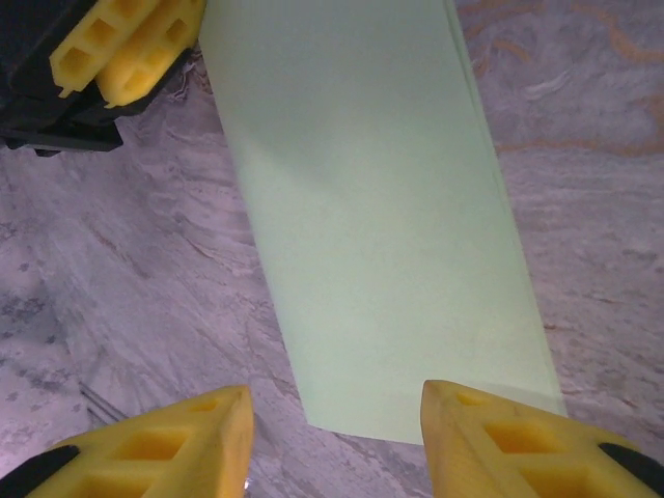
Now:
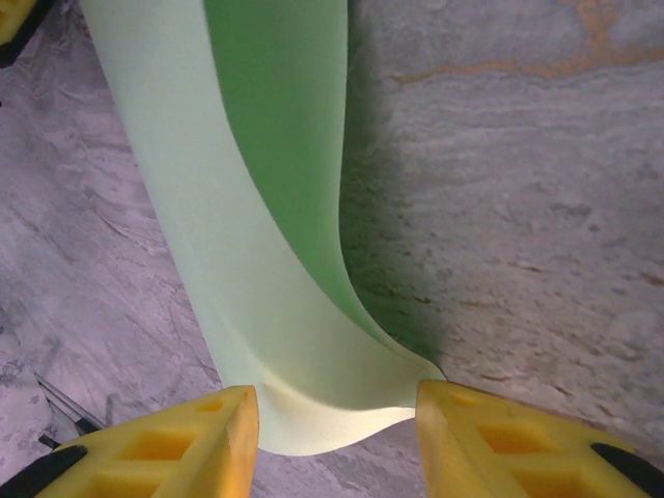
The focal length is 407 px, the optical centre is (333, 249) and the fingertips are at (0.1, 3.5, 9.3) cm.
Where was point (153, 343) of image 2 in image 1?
[222, 356]
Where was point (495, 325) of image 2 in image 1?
[569, 346]
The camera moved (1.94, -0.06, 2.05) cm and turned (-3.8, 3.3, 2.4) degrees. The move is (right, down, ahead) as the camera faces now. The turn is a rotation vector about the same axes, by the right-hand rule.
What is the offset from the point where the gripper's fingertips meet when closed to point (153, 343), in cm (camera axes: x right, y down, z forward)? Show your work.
Same point in image 1: (222, 356)
Lens distortion: small
Corrected for the turn = (222, 356) rotated by (3.8, -3.3, -2.4) degrees = (202, 334)
Disparity in x = 202 − 153 = 49 px
Pixels from centre = 202 − 333 = -131 px
Depth = (focal length × move right − pixels from centre × move ahead) / disparity = (407 × 1.94 − (-131) × 2.05) / 49 = (789.58 − (-268.55)) / 49 = 1058.13 / 49 = 21.6 cm
Right of the camera ≈ -9.7 cm
Down from the camera ≈ 5.1 cm
From the fingertips = (right, down, depth) − fingertips = (-9.7, 5.1, 21.6) − (0.1, 3.5, 9.3) = (-9.8, 1.6, 12.3) cm
Between the fingers? no
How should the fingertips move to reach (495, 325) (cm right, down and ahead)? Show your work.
Same point in image 1: (569, 346)
Lens distortion: too large to triangulate
Depth by eye ≈ 7.7 cm
Right of the camera = (x − centre x) × depth / focal length = (495 − 333) × 7.7 / 407 = 3.1 cm
Down from the camera = (y − centre y) × depth / focal length = (325 − 249) × 7.7 / 407 = 1.4 cm
From the fingertips = (right, down, depth) − fingertips = (3.1, 1.4, 7.7) − (0.1, 3.5, 9.3) = (3.0, -2.1, -1.6) cm
Between the fingers? no
